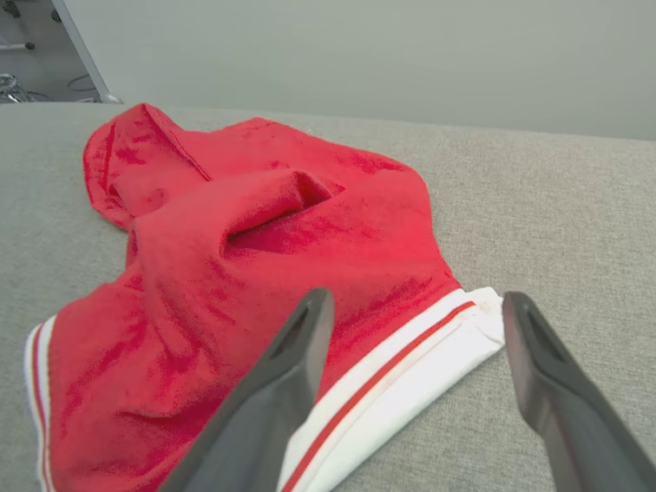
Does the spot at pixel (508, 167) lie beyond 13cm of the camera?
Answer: yes
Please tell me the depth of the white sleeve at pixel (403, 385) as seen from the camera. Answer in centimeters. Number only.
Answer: 18.2
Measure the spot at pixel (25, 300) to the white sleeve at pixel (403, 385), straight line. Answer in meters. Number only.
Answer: 0.229
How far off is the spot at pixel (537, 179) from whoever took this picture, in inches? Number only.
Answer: 11.7
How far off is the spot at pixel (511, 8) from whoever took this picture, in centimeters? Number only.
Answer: 46.3
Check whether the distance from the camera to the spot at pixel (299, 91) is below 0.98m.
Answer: yes
